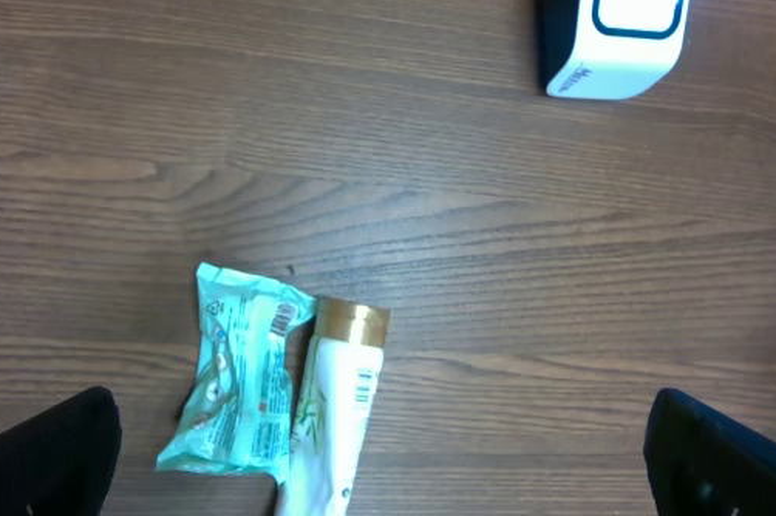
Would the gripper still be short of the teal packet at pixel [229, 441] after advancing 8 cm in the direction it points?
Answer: Yes
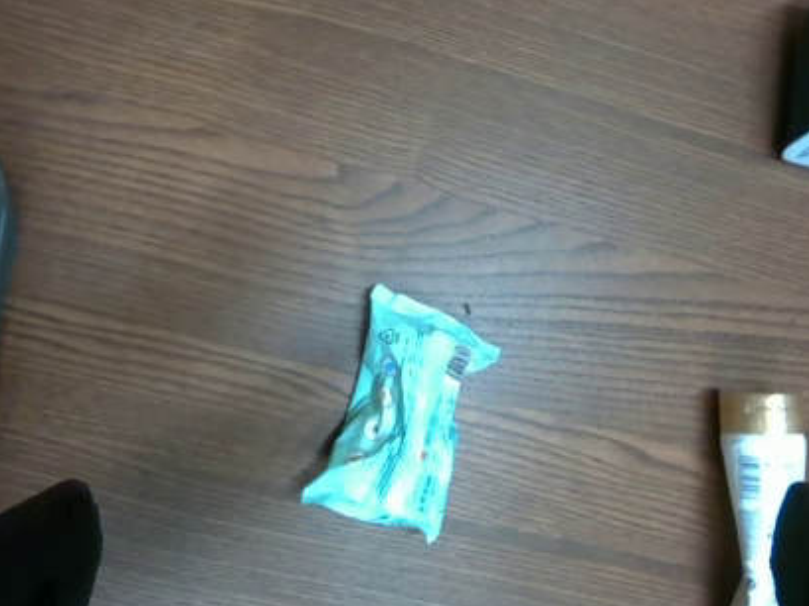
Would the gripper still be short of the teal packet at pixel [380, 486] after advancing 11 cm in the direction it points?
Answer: Yes
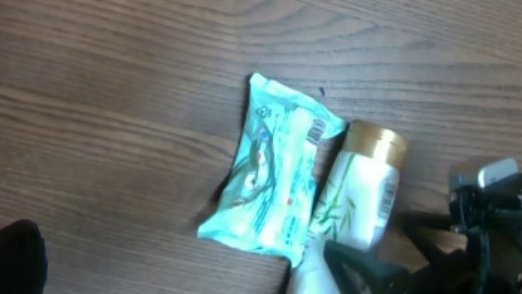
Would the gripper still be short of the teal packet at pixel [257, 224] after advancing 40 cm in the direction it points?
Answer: No
